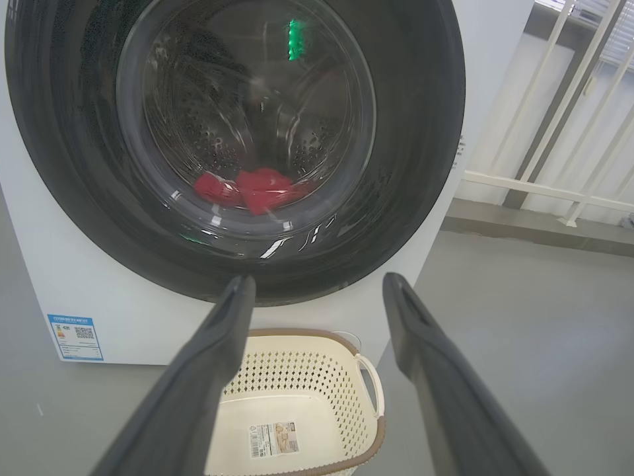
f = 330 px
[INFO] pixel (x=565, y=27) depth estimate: 39.0 inches
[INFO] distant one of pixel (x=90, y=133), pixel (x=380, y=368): pixel (x=380, y=368)
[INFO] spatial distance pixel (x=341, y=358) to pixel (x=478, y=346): 17.5 inches
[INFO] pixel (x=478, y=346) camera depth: 32.2 inches
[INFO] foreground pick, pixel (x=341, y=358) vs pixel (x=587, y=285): pixel (x=341, y=358)
